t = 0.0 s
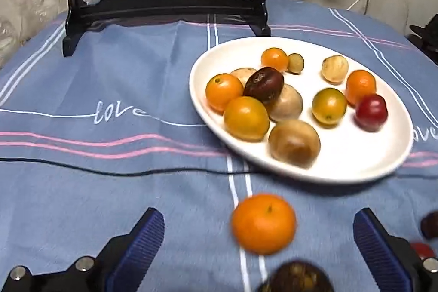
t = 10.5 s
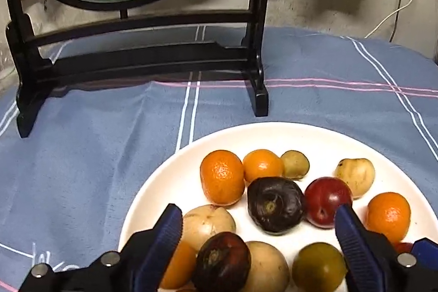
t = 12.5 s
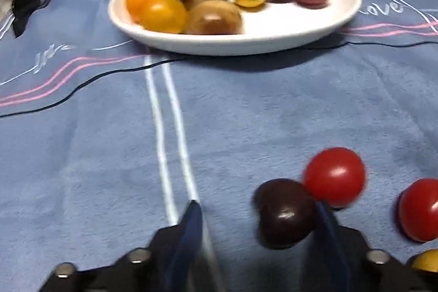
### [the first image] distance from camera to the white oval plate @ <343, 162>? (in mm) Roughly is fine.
246 mm

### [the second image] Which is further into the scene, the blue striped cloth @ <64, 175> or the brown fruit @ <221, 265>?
The blue striped cloth

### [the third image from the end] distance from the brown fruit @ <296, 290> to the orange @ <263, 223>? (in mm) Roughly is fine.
48 mm

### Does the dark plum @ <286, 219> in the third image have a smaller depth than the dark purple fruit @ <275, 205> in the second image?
Yes

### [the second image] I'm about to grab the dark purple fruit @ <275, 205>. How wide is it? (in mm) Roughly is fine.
43 mm

